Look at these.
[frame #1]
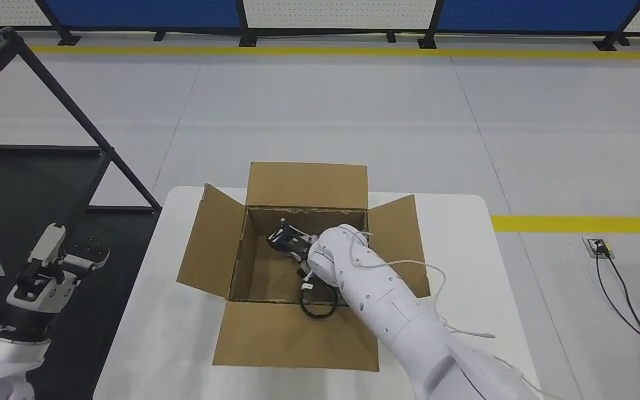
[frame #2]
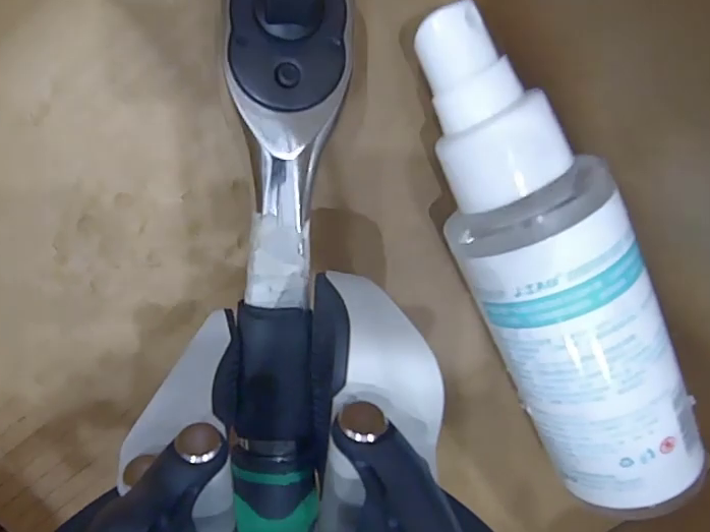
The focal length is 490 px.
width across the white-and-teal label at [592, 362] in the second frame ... 3.8 centimetres
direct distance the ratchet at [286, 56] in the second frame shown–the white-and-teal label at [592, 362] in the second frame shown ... 9.7 centimetres
